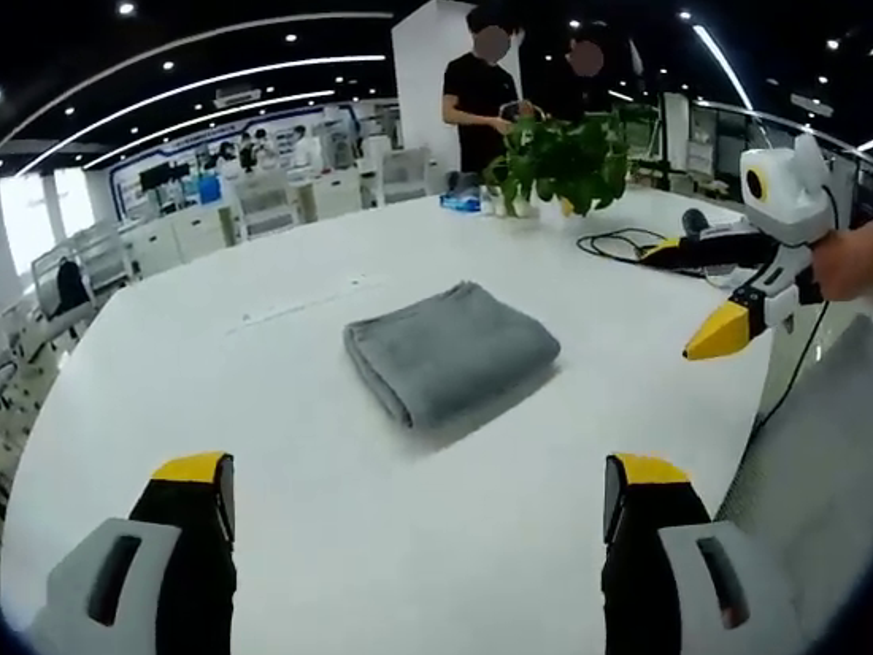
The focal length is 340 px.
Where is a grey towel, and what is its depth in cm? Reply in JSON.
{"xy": [449, 351], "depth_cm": 33.1}
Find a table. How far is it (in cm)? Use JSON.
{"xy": [334, 555], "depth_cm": 18.0}
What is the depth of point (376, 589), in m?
0.159
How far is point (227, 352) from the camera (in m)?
0.411
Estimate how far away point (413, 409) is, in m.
0.272
